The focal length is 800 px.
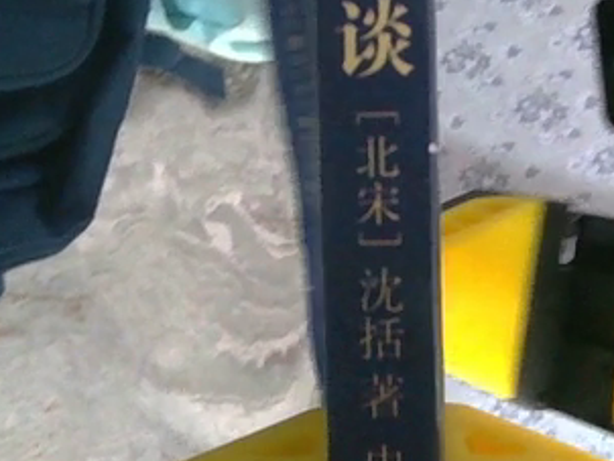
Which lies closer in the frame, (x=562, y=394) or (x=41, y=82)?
(x=562, y=394)

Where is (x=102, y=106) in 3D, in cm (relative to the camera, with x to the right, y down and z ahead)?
(-8.4, -5.2, 33.3)

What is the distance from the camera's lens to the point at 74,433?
16.03 inches

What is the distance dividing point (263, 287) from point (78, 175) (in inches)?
10.47

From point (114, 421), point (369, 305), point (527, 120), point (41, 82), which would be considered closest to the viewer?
point (369, 305)

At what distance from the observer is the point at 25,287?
388mm

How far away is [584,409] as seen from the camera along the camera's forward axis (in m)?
0.230

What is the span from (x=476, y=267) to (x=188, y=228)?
0.313m

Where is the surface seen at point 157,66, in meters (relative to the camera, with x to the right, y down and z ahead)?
(-0.087, -0.097, 0.471)

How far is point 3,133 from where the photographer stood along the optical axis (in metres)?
0.298

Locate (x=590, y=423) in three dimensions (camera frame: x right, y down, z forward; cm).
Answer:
(8.1, 5.5, 22.8)

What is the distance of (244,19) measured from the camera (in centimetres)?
44.7

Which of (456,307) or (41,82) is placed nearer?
(456,307)

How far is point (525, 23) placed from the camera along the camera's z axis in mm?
698

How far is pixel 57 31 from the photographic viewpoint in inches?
12.54

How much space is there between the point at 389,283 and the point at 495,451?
0.033 m

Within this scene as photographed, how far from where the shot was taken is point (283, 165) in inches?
24.17

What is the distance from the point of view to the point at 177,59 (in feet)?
1.576

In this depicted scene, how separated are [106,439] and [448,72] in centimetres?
46.5

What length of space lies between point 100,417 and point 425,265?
0.397 metres

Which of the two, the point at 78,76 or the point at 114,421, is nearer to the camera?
the point at 78,76

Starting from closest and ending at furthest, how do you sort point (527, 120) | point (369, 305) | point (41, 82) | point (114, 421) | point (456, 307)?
point (369, 305), point (456, 307), point (41, 82), point (114, 421), point (527, 120)
